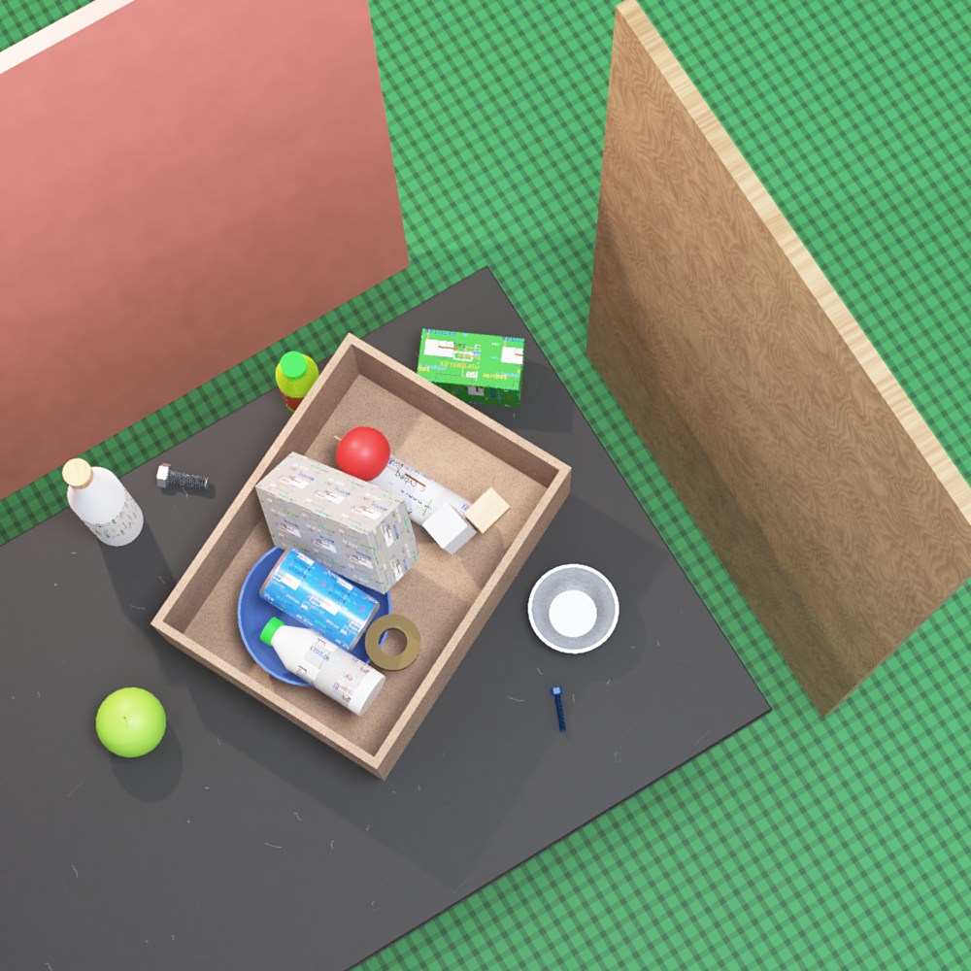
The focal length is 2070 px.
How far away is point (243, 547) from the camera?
243.5cm

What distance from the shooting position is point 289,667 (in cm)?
230.0

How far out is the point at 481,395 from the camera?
244.1cm

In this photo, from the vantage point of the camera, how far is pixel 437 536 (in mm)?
2346

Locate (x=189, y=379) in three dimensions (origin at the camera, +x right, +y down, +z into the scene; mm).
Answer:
(-445, -160, 3119)

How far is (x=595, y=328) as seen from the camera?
3005mm

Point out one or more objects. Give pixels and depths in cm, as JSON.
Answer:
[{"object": "box", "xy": [474, 366], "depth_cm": 241.0}]

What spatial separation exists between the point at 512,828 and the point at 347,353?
1.882 ft

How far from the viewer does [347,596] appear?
7.501 feet

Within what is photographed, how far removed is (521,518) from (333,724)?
12.81 inches

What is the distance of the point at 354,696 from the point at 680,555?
930 mm

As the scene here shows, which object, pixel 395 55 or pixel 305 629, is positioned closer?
pixel 305 629

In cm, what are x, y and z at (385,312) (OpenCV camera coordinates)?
(-15.3, -26.7, 319.2)

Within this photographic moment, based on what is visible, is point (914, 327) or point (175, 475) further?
point (914, 327)

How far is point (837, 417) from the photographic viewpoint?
2139 millimetres

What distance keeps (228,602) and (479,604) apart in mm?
319

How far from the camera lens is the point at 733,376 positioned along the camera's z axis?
2.434 metres

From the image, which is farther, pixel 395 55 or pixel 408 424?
pixel 395 55
